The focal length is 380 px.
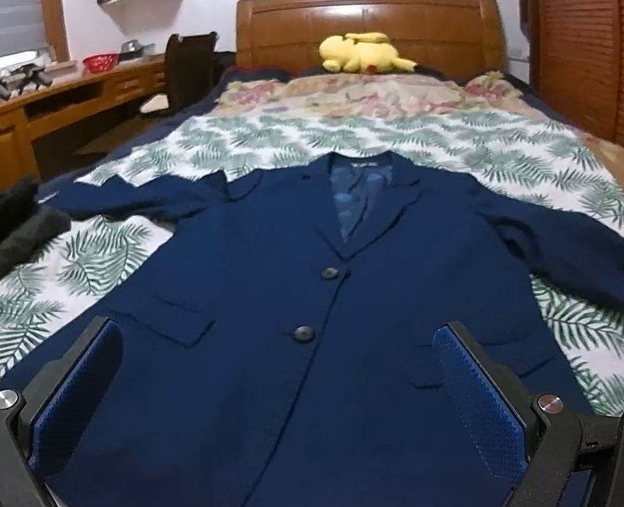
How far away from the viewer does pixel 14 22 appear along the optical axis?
1.175 metres

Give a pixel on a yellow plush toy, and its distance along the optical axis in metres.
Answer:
[364, 54], 1.582 metres

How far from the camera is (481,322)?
0.322 metres

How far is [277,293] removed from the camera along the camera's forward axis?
0.386 metres

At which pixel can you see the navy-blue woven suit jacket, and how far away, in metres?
[288,297], 0.380 metres

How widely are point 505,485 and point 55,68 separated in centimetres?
222.1

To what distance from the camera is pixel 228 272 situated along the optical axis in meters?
0.425

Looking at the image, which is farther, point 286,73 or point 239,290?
point 286,73

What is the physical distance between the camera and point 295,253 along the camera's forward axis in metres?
0.461

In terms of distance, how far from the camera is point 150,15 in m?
1.885

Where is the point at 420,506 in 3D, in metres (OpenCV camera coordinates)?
(0.070, 0.158, 0.187)

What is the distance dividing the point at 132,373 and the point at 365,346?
0.658ft

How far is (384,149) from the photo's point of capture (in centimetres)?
83.0

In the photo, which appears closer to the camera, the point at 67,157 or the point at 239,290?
the point at 239,290

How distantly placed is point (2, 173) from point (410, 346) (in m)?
1.395

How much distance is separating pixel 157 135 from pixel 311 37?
112.7 centimetres

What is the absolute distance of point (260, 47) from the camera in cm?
182.1

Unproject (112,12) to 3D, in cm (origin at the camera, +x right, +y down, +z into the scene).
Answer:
(-126.5, -153.0, 178.1)
